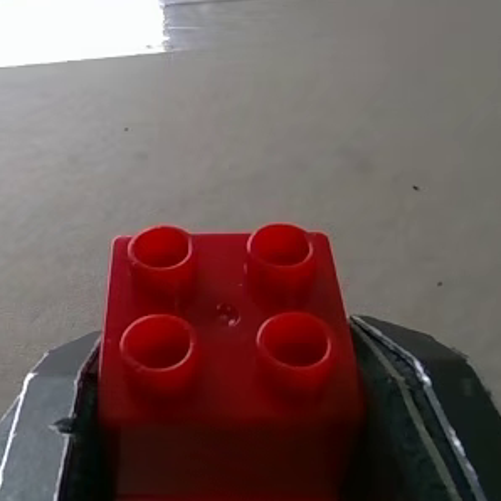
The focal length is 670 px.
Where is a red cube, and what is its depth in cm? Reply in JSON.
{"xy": [226, 362], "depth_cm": 7.7}
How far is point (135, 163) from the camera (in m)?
0.168
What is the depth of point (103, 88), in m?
0.193
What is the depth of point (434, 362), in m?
0.074
